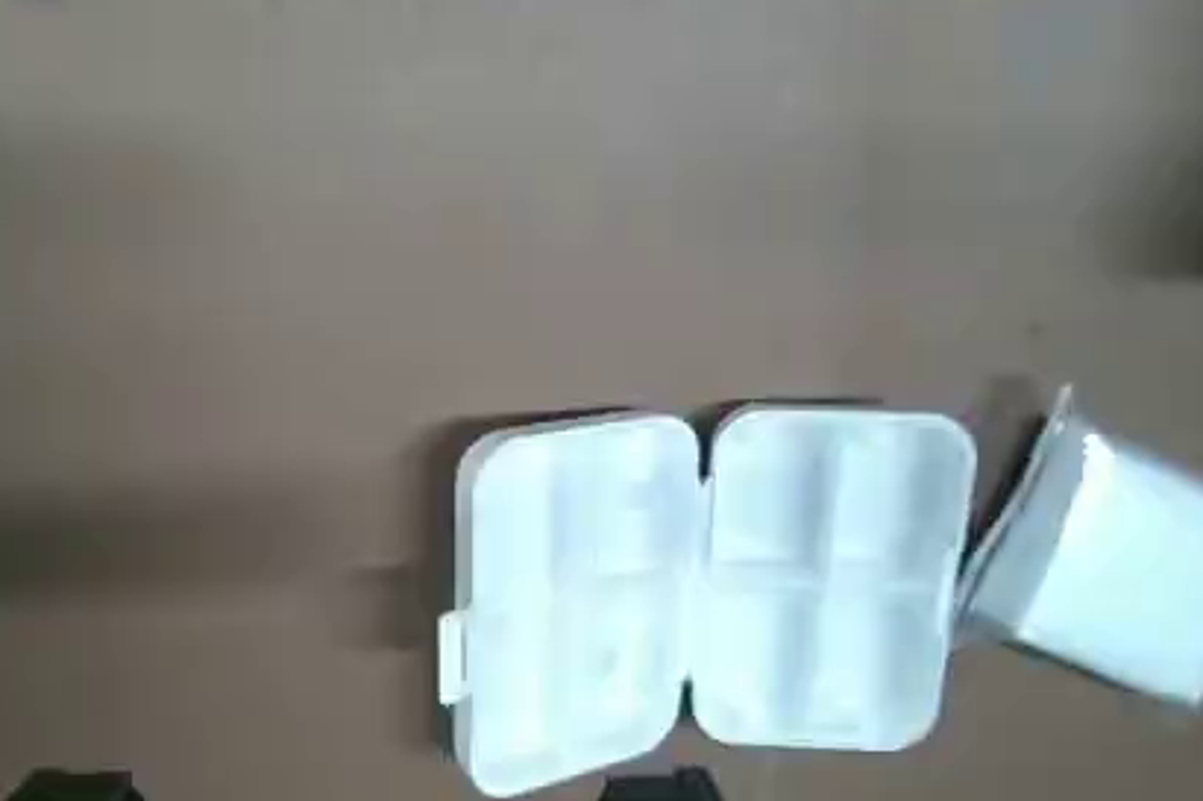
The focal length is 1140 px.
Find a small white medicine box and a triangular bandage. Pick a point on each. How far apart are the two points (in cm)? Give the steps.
Small white medicine box: at (837, 582), depth ≈ 35.1 cm
Triangular bandage: at (1160, 564), depth ≈ 37.2 cm
Offset in the image plane ≈ 11.5 cm
Depth offset = 37.2 - 35.1 = 2.1 cm
Total distance = √(offset in the image plane² + depth offset²) = √(11.5² + 2.1²) = 11.7 cm
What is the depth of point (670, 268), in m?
0.33
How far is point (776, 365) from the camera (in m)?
0.34
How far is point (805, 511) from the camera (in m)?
0.34
